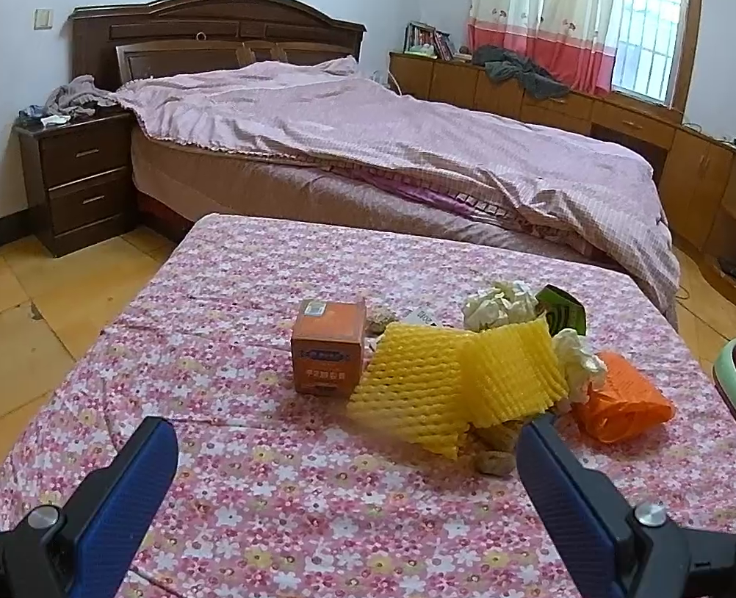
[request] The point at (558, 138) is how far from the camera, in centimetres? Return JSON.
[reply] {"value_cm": 190.1}
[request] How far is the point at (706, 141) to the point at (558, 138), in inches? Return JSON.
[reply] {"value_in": 52.0}
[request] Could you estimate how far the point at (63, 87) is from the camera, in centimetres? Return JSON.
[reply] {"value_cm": 139.2}
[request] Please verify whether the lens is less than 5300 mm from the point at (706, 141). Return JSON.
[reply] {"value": true}
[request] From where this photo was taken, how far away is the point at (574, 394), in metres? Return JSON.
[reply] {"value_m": 0.291}
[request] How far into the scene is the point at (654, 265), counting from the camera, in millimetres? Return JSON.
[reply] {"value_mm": 775}
